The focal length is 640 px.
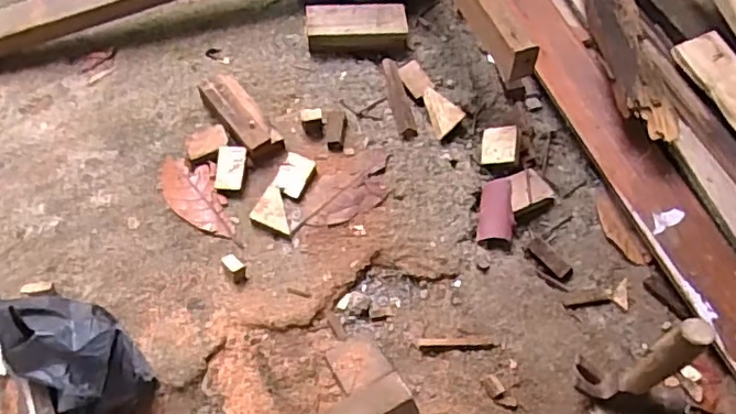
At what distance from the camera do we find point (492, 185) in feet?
2.918

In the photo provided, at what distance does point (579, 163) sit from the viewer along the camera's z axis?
3.002 feet

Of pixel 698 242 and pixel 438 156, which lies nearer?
pixel 698 242

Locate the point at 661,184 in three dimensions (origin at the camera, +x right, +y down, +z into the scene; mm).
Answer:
(383, -29, 841)

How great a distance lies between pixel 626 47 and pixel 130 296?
2.390 feet

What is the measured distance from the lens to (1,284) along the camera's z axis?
81.4cm

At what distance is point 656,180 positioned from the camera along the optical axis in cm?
84.3

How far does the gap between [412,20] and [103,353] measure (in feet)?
2.241

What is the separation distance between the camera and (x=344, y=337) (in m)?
0.809

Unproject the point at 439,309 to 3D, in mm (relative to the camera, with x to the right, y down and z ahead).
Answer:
(90, 129, 810)

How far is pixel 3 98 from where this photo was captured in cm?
95.6

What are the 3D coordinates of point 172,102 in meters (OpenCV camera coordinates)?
(-0.293, -0.156, 0.956)

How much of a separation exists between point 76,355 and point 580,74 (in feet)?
2.467

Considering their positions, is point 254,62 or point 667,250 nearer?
point 667,250

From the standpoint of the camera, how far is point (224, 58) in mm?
1002

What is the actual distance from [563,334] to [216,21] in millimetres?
723

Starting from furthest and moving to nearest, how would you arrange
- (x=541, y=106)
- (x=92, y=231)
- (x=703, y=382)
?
(x=541, y=106) > (x=92, y=231) > (x=703, y=382)

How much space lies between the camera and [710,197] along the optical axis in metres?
0.828

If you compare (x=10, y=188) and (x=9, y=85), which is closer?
(x=10, y=188)

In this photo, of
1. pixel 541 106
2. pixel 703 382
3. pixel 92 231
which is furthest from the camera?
pixel 541 106

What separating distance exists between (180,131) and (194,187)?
0.111m

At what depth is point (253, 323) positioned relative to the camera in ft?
2.631

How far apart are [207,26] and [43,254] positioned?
17.52 inches
